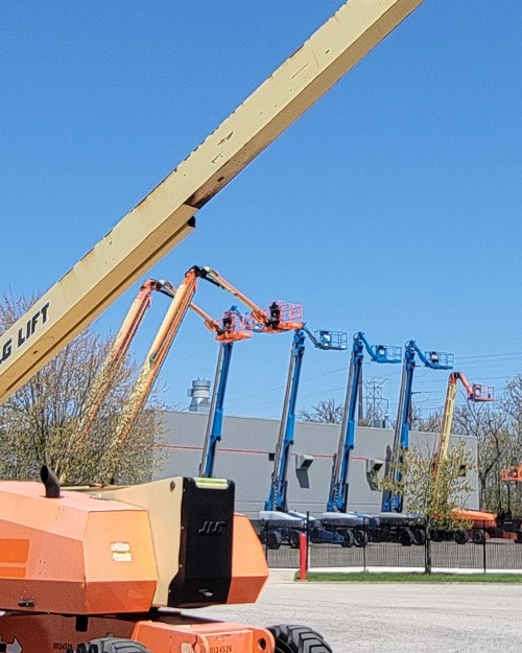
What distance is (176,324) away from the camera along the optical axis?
50.4 meters

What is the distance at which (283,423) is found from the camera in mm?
62418

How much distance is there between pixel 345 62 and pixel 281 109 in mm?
685

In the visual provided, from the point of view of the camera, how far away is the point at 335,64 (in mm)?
9498

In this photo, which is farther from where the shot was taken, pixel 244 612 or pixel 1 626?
pixel 244 612

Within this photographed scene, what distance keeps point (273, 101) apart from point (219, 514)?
370cm

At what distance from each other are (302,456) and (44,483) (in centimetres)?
6841

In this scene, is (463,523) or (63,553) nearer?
(63,553)

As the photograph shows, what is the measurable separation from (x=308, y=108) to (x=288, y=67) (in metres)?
0.39

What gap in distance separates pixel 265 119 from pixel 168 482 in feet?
10.9

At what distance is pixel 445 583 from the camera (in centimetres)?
3474

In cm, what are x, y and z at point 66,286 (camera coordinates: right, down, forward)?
(-186, -39, 1121)

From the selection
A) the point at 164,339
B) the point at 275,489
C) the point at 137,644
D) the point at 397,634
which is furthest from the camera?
the point at 275,489

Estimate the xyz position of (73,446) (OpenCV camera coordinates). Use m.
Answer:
(-5.73, 3.66, 36.34)

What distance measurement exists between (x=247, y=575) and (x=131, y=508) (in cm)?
129

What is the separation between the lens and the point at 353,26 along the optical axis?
9.37 meters

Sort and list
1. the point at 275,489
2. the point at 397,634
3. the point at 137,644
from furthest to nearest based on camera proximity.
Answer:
the point at 275,489 → the point at 397,634 → the point at 137,644

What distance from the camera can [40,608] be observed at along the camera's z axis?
1013 centimetres

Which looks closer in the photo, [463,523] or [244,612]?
[244,612]

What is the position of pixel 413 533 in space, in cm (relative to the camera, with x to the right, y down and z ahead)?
(753, 1011, 5667)

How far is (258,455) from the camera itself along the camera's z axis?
2991 inches

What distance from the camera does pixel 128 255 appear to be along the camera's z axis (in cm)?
1073

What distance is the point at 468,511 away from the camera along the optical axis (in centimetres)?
6919
